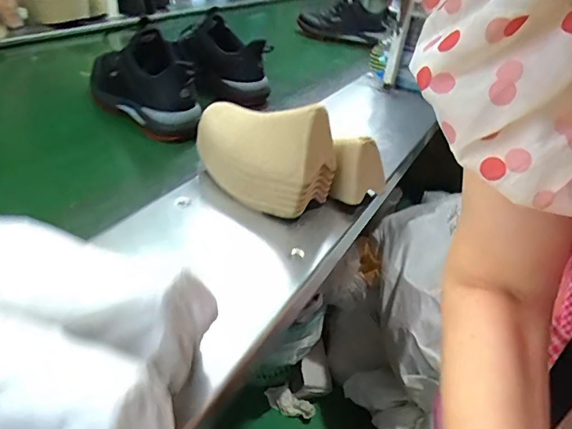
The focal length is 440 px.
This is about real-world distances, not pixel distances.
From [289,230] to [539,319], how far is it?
33.0cm

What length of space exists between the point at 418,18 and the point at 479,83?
0.93 metres

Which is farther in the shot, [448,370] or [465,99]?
[448,370]

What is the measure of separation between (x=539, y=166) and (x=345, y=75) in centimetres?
95.8

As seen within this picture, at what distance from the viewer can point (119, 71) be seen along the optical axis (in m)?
0.77

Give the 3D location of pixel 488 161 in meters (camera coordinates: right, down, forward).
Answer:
(0.092, -0.024, 0.200)

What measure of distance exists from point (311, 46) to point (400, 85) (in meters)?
0.40

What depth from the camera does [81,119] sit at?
0.94 m

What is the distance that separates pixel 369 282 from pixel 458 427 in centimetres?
73.5

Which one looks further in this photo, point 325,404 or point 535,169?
point 325,404

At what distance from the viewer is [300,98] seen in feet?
3.40

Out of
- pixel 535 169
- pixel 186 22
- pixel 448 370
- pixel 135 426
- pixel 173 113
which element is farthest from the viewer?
pixel 186 22

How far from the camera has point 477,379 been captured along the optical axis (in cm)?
25.4

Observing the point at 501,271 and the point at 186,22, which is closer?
the point at 501,271

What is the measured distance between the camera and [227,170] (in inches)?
22.85

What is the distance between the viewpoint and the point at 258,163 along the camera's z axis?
1.871 feet

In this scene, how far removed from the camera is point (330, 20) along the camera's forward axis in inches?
62.11

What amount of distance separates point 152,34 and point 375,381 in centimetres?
84.9

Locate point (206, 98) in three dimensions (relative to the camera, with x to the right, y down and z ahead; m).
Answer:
(-0.143, -0.208, 0.789)

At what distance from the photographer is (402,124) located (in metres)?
1.09

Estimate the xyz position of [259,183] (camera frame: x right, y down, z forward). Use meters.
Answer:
(-0.034, -0.040, 0.559)

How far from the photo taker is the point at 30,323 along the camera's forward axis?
0.26 metres

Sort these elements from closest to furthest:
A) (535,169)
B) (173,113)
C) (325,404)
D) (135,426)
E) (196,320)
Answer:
(535,169) → (135,426) → (196,320) → (173,113) → (325,404)
